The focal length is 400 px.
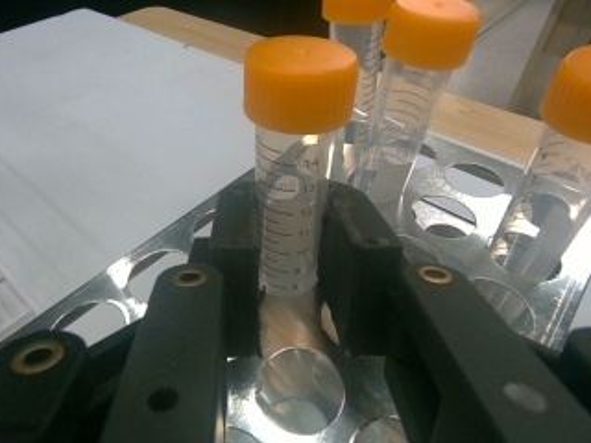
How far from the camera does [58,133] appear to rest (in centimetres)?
28.6

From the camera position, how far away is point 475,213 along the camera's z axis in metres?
0.127

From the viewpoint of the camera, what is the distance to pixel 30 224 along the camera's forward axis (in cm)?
22.0

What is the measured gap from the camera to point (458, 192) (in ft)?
0.440

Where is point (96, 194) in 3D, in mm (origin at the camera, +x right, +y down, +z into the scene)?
(-123, -17, 239)

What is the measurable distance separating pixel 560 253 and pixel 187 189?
0.194 metres

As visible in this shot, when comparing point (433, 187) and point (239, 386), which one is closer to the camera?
point (239, 386)

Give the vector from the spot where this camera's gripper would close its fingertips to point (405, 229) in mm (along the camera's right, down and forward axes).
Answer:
(33, -4, 9)

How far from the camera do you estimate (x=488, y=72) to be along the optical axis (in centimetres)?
196.5

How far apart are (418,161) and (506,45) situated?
2.488 m

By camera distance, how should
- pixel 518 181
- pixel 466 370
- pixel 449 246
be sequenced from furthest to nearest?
pixel 518 181 > pixel 449 246 > pixel 466 370

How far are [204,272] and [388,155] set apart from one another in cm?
7.2

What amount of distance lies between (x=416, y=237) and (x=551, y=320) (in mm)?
37

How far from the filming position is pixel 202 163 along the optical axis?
0.265 metres

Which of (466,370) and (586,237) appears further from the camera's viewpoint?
(586,237)

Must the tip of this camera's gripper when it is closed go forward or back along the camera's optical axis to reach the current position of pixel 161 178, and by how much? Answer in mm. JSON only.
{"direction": "forward", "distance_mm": 139}

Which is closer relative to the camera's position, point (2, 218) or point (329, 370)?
point (329, 370)

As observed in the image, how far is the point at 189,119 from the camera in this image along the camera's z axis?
11.92 inches

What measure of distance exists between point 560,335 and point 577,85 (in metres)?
0.054

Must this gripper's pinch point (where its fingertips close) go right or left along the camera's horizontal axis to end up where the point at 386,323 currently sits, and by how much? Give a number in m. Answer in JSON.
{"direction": "right", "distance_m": 0.020}

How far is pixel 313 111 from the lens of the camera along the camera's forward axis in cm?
7.1

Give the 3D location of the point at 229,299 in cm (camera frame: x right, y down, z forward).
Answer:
(-1.3, 1.5, 7.8)

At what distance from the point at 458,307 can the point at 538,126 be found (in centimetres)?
33.5

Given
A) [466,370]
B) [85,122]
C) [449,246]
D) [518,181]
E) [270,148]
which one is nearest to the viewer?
[466,370]

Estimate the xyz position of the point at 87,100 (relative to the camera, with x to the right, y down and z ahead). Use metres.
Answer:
(-0.174, -0.102, 0.321)

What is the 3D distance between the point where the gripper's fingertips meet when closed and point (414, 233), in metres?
0.037

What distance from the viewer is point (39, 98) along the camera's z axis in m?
0.322
